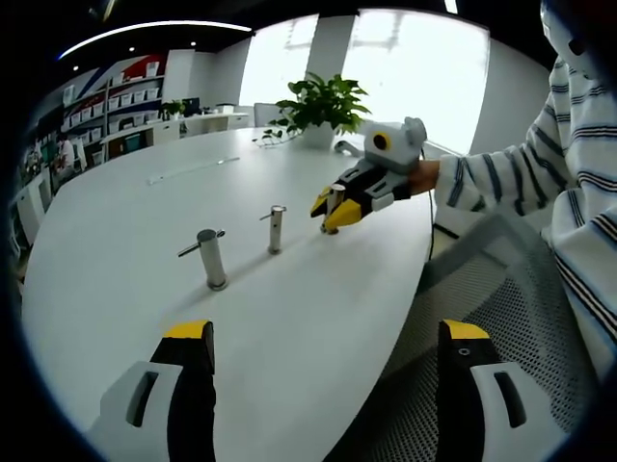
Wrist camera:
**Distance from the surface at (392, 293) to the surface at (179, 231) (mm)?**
309 mm

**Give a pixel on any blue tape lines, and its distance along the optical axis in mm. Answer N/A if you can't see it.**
N/A

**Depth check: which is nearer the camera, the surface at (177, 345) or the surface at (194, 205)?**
the surface at (177, 345)

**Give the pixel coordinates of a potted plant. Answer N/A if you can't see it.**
(323, 107)

